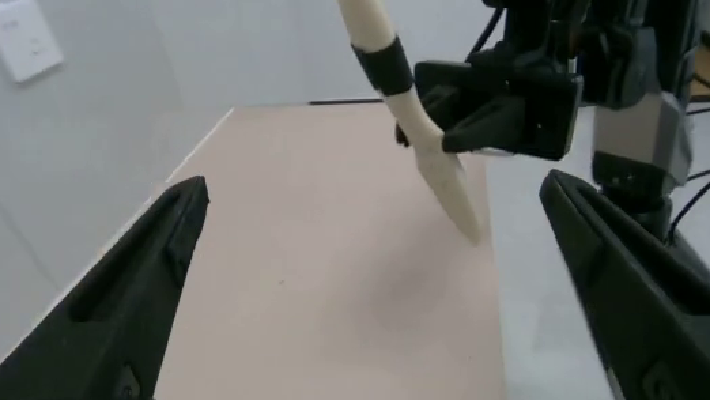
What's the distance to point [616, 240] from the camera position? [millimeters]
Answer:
98
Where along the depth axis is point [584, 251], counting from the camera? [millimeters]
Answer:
108
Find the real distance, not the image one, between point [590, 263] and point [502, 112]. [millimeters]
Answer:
195
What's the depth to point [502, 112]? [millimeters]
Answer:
282
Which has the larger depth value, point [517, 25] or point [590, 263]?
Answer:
point [517, 25]
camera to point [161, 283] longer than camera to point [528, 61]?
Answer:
nope
